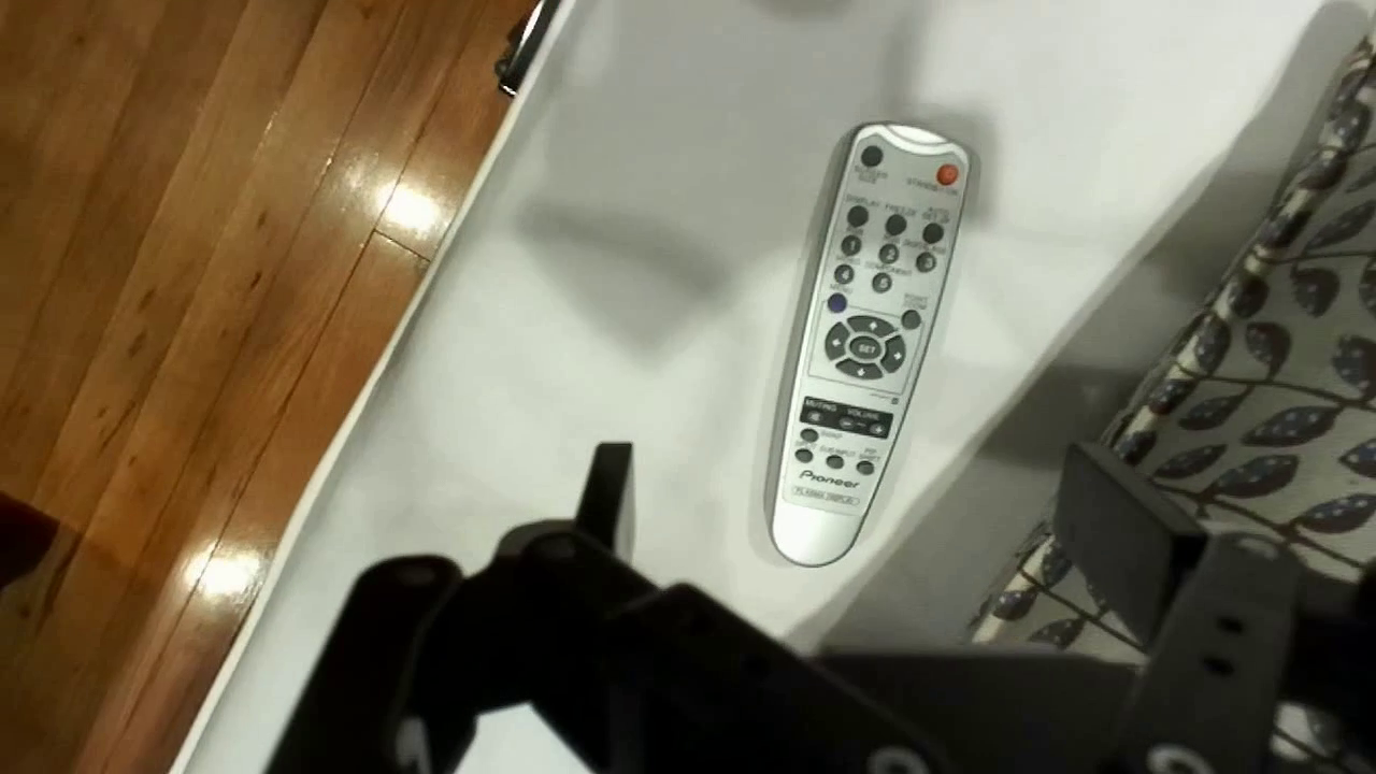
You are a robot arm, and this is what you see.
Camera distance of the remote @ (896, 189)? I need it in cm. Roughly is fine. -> 29 centimeters
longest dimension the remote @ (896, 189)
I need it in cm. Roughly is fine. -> 17 centimeters
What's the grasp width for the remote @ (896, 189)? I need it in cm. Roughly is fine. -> 5 centimeters
